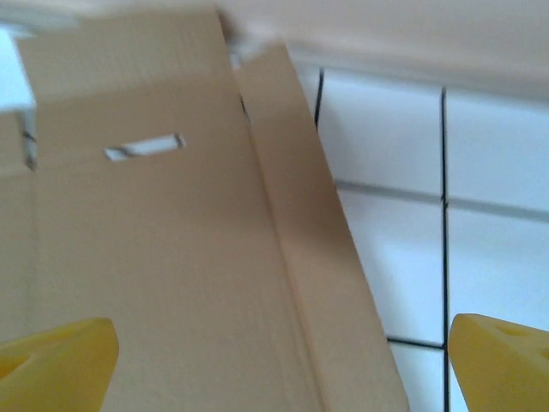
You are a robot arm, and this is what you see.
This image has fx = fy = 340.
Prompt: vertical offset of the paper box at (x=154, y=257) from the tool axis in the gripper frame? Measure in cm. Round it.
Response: down by 6cm

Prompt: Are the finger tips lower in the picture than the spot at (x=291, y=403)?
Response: no

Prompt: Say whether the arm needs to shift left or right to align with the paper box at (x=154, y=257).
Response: left

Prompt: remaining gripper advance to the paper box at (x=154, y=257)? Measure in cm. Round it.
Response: 12cm

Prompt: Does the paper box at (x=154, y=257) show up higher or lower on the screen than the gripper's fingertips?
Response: higher

